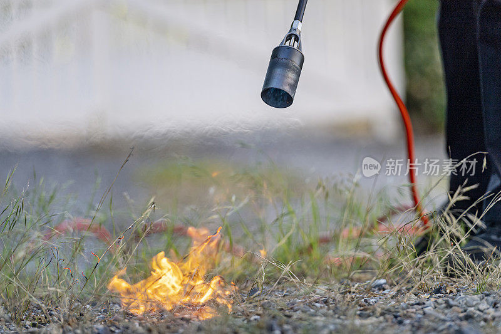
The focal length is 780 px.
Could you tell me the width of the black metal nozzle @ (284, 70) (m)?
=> 0.05m.
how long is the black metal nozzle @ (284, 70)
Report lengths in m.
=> 0.14m.
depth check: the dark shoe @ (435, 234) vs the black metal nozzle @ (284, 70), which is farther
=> The dark shoe.
